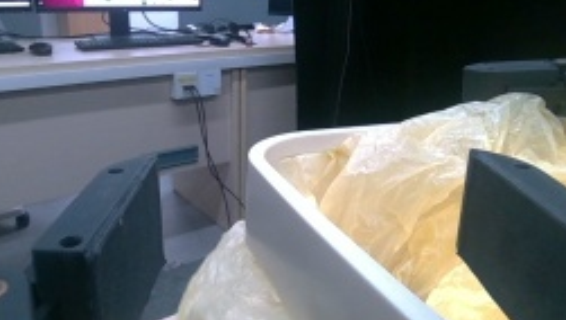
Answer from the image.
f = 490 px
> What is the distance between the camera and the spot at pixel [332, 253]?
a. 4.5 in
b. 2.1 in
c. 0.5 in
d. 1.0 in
a
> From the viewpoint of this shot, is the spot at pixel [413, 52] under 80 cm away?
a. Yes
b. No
b
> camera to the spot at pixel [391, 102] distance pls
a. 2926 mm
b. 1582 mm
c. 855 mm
b
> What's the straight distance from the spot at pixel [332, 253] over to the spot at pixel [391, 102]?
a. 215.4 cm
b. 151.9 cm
b
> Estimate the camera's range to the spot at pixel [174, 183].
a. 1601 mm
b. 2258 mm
b
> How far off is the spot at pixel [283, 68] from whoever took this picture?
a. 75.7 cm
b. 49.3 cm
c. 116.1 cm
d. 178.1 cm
d
